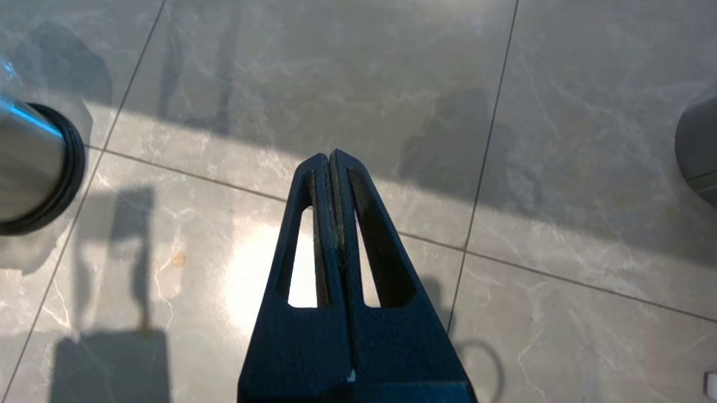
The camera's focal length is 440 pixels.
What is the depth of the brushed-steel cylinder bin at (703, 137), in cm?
62.9
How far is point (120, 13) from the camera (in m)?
0.77
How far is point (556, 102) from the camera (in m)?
0.67
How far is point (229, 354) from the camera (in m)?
0.63
